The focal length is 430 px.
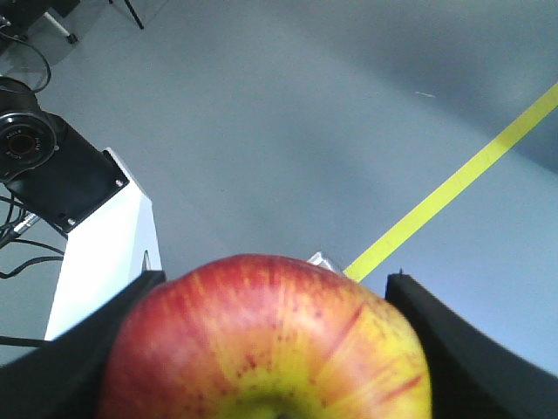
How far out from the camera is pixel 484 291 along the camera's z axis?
1.029m

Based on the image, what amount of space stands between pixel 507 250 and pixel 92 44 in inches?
90.04

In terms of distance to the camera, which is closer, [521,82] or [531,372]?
[531,372]

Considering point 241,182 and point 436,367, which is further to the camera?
point 241,182

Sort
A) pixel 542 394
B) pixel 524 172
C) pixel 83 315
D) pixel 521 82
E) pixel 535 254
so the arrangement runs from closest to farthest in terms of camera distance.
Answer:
pixel 542 394 → pixel 83 315 → pixel 535 254 → pixel 524 172 → pixel 521 82

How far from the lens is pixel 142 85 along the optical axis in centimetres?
200.7

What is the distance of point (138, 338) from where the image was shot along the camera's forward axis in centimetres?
8.4

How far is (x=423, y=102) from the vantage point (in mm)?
1417

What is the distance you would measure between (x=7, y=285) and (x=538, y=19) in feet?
6.720

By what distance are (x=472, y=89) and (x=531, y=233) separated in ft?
1.749

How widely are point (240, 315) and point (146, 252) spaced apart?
1.346 ft

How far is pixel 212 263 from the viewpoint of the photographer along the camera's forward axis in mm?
99

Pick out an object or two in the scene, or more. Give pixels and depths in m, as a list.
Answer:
- red apple [261, 340]: 0.082 m

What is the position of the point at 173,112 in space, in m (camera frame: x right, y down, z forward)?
(-0.446, -0.349, 1.816)

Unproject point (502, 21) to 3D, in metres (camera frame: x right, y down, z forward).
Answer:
(0.776, -0.606, 1.517)

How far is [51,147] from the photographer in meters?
0.431

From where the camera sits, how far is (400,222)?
1.196m

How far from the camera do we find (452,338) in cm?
8.5
